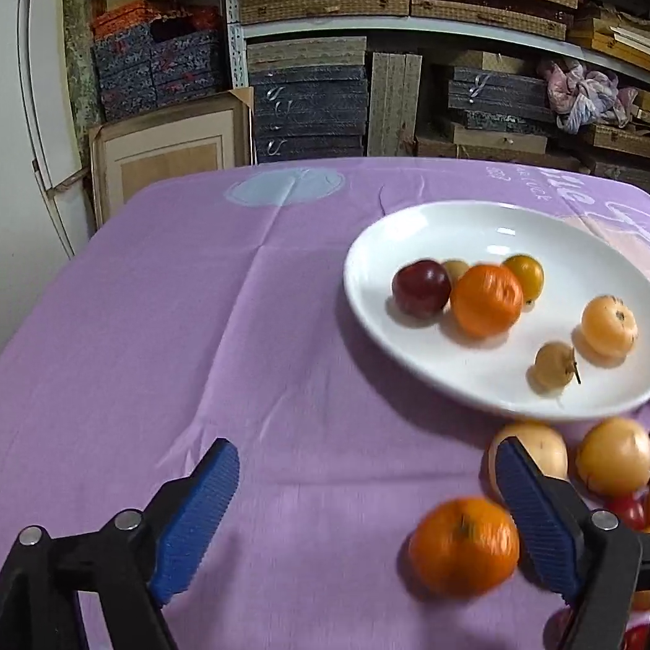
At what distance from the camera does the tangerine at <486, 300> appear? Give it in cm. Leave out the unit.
23.2
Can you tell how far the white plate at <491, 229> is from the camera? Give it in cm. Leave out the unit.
34.9
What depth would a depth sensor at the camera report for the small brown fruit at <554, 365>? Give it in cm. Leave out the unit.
20.9
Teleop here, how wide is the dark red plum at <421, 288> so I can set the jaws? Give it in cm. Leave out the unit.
3.9
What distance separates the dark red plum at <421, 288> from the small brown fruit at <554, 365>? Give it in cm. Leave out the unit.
9.7
